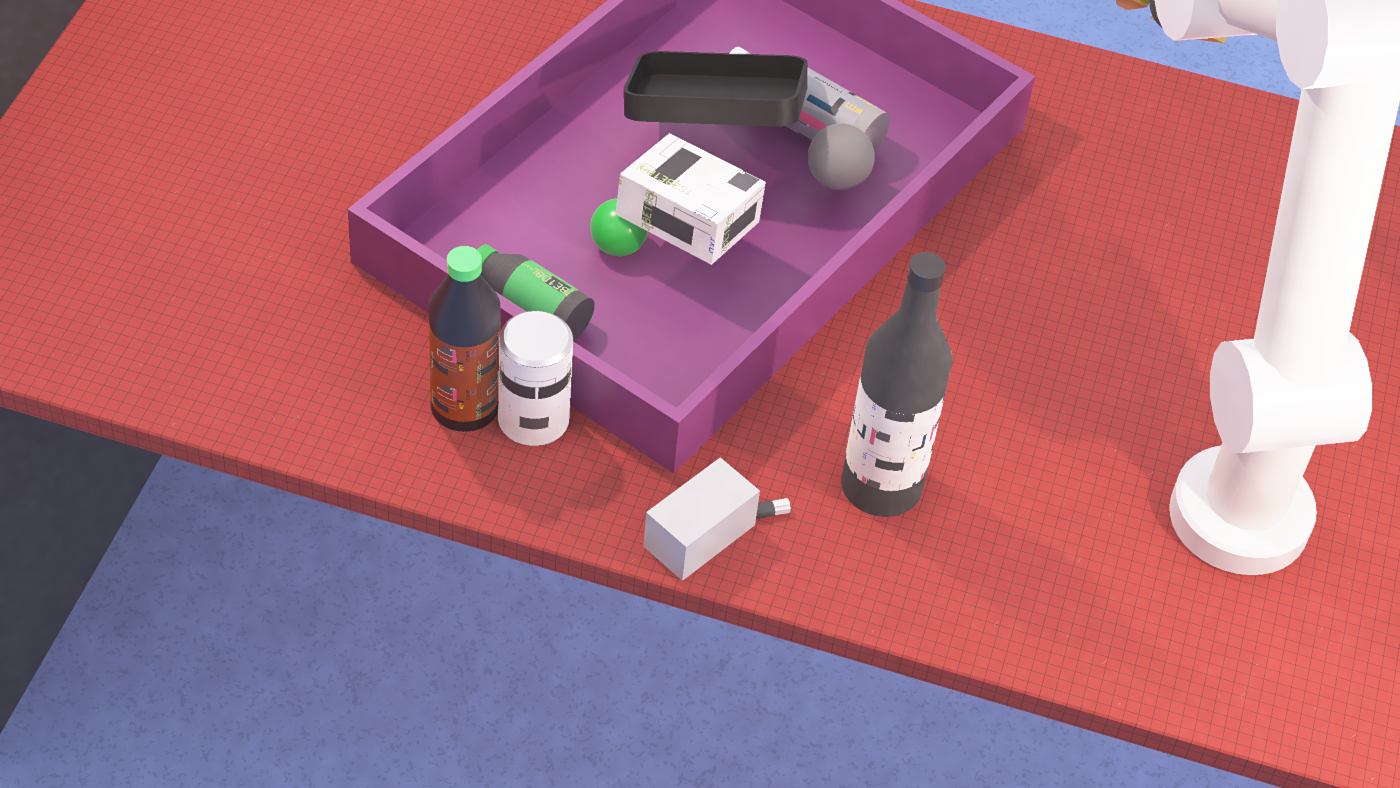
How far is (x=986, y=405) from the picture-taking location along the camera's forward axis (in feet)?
7.80

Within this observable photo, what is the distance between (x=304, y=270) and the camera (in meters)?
2.43

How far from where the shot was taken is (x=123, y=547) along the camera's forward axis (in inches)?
124.83

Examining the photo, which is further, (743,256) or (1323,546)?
(743,256)

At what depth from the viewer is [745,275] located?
245.8cm

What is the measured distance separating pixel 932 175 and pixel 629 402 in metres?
0.41

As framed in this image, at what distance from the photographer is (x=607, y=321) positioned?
2408 millimetres

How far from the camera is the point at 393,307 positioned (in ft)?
7.89

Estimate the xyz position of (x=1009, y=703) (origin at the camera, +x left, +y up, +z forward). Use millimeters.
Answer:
(-272, -272, 2194)

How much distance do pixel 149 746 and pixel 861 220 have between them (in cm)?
112.2

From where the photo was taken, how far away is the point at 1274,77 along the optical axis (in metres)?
3.88

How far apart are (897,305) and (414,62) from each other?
0.58 m

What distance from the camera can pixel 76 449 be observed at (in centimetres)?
297.2

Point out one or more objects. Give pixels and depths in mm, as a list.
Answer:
- plug (773, 508): 2269 mm
- can (534, 378): 2228 mm

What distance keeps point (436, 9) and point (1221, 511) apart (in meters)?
1.00

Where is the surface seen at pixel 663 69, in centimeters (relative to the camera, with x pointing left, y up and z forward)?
(3.7, 33.3, 255.9)

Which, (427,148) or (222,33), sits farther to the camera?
(222,33)

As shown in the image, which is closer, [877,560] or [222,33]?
[877,560]
